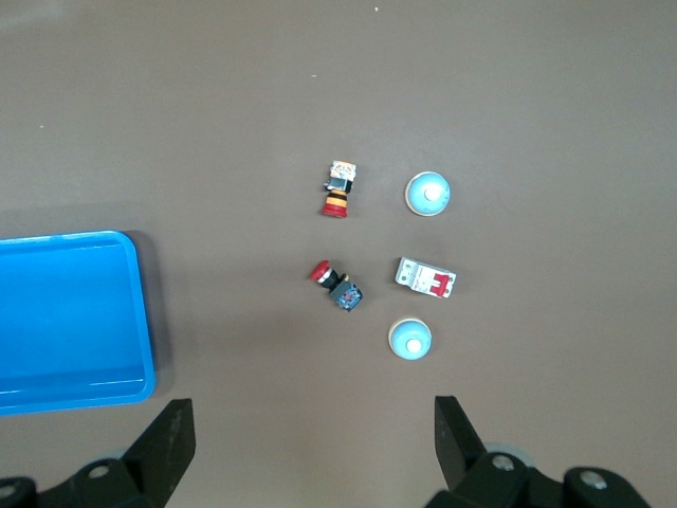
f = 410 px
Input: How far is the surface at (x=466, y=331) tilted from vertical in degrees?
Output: 90
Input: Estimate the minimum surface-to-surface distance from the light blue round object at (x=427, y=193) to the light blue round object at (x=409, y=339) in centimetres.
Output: 15.7
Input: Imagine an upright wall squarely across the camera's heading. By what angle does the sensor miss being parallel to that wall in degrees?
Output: 83
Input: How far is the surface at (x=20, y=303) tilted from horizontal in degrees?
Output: 1
